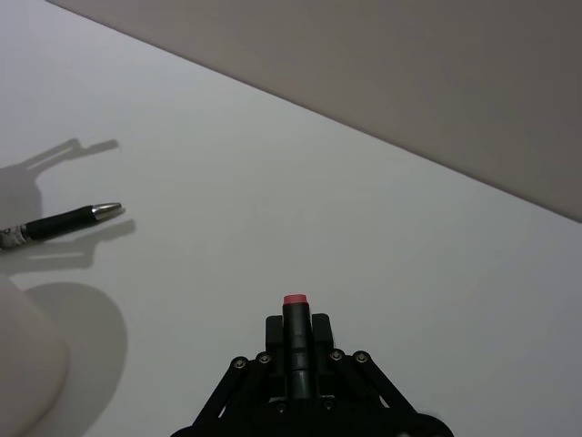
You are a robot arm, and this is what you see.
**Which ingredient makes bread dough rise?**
yeast

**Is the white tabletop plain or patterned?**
plain

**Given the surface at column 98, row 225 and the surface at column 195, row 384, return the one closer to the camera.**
the surface at column 195, row 384

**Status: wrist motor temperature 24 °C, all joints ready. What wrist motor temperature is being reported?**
24 °C

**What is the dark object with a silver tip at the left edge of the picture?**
a pen

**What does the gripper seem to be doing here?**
holding a dark stick-like object

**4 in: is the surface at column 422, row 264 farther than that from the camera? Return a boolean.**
true

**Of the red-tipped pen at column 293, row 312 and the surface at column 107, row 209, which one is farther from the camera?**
the surface at column 107, row 209

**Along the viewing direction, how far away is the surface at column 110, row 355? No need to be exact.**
about 7 in

